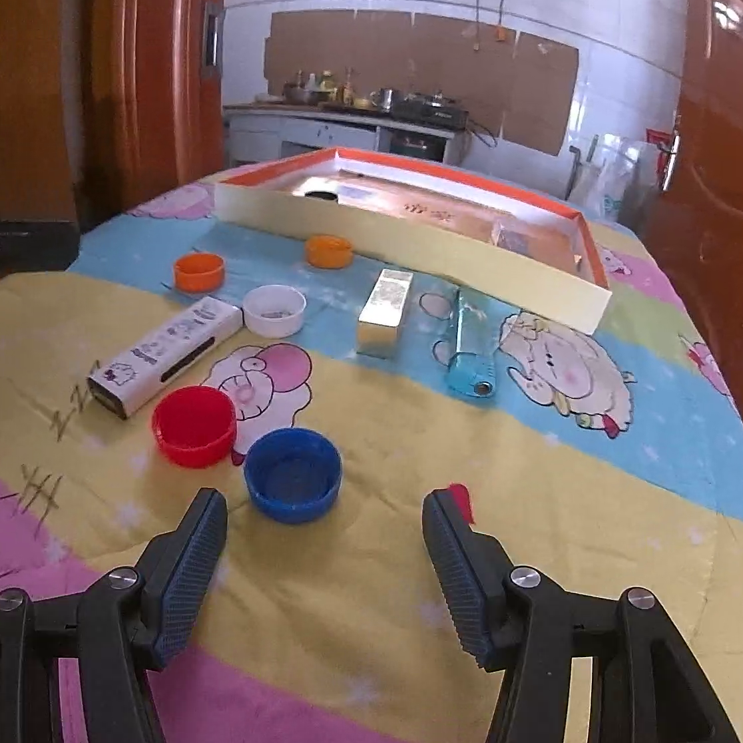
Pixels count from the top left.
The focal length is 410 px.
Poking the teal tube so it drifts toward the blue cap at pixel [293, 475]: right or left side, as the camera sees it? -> right
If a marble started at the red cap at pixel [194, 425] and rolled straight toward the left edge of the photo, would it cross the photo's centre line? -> no
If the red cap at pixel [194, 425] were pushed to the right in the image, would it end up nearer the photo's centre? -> yes
